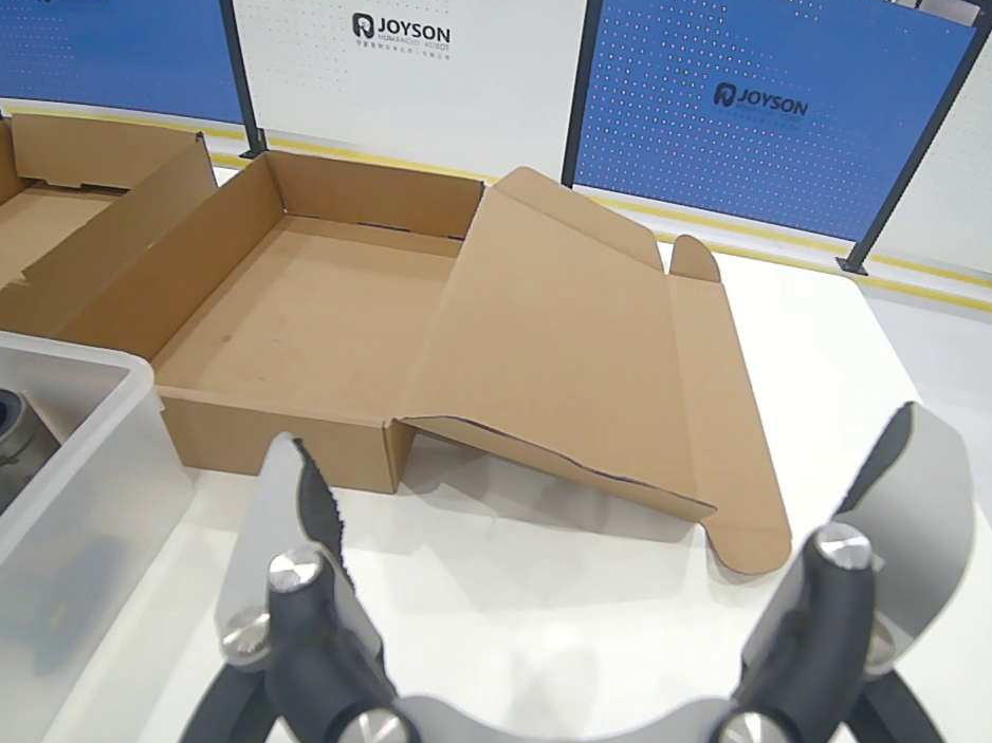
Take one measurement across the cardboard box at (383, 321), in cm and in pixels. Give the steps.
Actual size: about 47.7 cm
Edge pixels: (124, 271), (751, 393)
Size in the image = sqrt((751 - 124)^2 + (393 - 271)^2) = 639 px
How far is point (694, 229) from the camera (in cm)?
233.8
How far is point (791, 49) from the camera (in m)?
1.886
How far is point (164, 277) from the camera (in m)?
0.362
